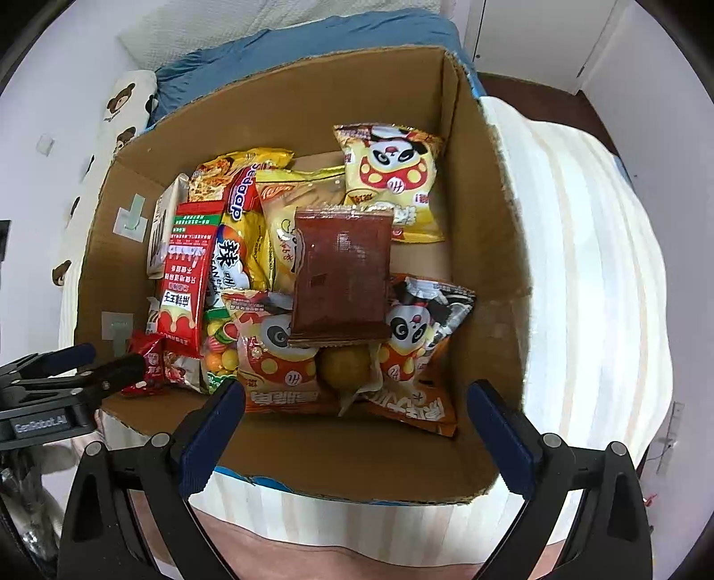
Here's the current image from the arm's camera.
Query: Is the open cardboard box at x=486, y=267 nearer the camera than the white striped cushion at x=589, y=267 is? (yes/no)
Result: yes
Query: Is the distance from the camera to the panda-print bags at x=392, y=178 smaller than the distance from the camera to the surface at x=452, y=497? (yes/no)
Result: no
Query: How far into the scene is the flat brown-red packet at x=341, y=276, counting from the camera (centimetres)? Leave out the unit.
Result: 15.7
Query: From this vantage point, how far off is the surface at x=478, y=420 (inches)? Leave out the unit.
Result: 3.7
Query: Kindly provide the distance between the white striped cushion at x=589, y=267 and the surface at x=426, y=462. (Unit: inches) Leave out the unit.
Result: 7.3
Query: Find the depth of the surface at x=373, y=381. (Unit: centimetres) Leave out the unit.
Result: 16.6
